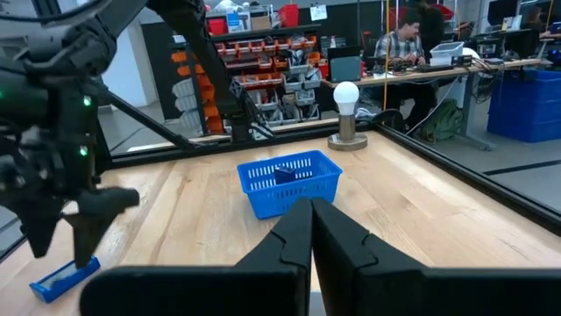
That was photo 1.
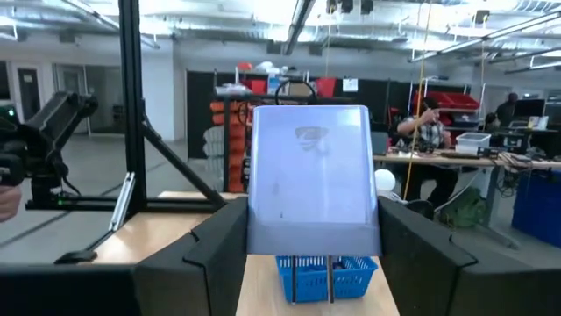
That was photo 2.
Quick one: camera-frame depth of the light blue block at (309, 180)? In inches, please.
3.6 inches.
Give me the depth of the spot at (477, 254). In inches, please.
2.4 inches.
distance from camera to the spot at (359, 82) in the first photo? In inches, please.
89.1 inches.
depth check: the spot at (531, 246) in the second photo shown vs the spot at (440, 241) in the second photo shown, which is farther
The spot at (531, 246) in the second photo shown.
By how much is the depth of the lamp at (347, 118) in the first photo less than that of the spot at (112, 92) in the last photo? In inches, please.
165.1 inches.
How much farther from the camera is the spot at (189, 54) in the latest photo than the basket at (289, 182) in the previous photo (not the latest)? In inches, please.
181.4 inches.
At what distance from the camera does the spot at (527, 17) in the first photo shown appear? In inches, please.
162.5 inches.
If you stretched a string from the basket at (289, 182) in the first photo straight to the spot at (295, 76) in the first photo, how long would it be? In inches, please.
79.3 inches.
